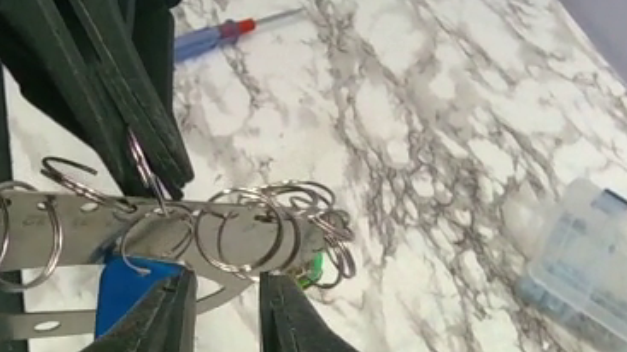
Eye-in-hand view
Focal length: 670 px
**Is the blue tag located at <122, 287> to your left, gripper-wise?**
Yes.

